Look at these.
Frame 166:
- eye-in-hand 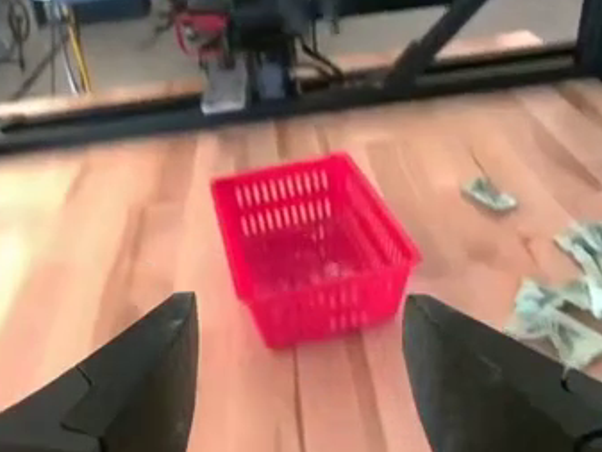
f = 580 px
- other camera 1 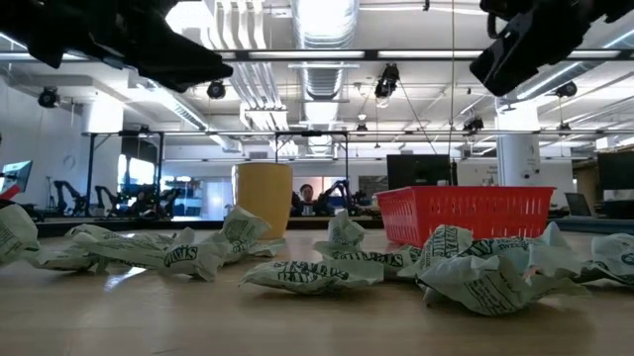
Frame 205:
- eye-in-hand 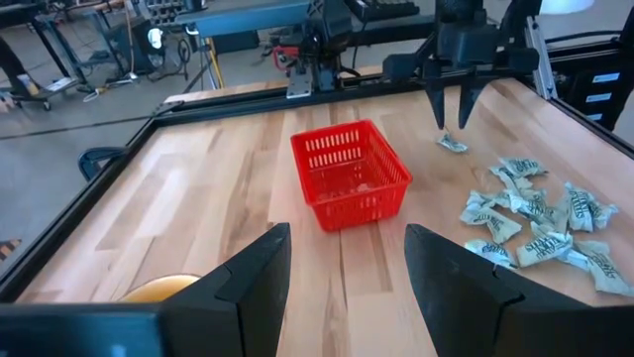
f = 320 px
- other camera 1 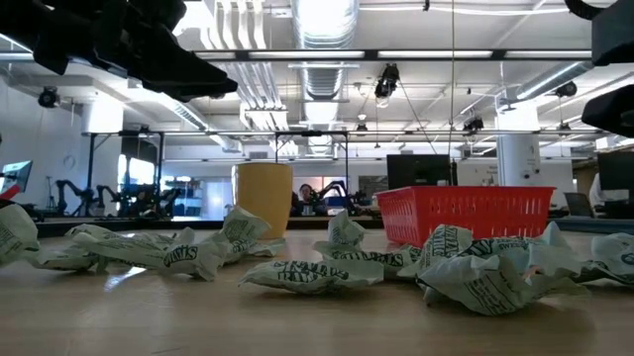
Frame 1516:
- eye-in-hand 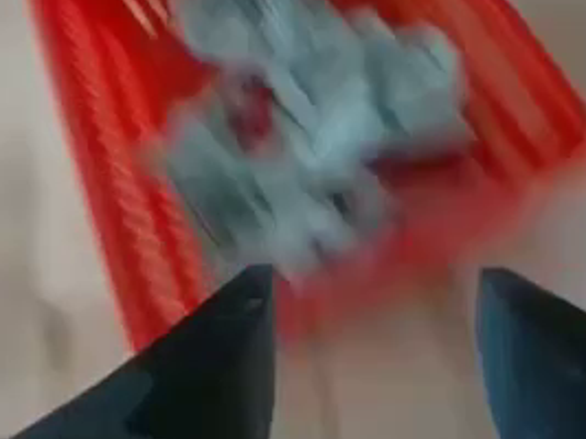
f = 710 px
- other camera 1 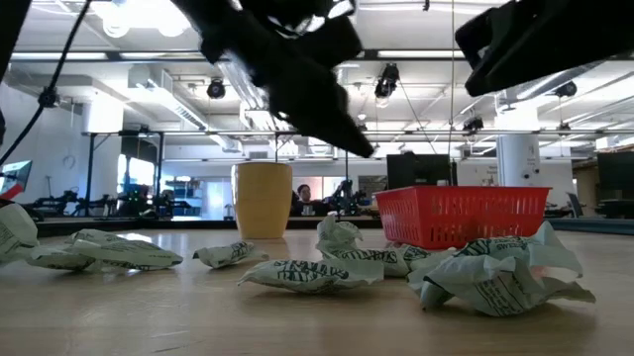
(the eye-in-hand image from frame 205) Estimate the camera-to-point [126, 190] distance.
The depth is 19.4 inches.
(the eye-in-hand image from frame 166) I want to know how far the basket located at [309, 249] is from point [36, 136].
The distance is about 15.6 inches.
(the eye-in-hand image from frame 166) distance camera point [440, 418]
3.6 inches or so.
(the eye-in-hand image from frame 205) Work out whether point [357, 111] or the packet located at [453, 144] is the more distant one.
Point [357, 111], I'd say.
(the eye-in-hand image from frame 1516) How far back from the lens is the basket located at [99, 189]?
It's about 6.9 inches away.
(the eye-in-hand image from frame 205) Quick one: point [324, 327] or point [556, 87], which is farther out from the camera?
Point [556, 87] is more distant.
